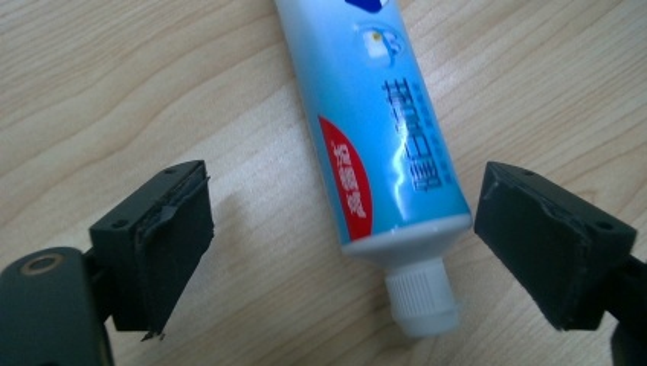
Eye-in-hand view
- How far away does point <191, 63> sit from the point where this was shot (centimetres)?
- 12.5 cm.
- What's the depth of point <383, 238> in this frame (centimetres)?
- 8.1 cm.
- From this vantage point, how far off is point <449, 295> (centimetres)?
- 8.7 cm.
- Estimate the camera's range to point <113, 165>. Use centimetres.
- 11.6 cm.
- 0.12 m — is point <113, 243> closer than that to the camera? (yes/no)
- Yes.
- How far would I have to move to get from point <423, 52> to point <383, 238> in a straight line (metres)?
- 0.086 m.
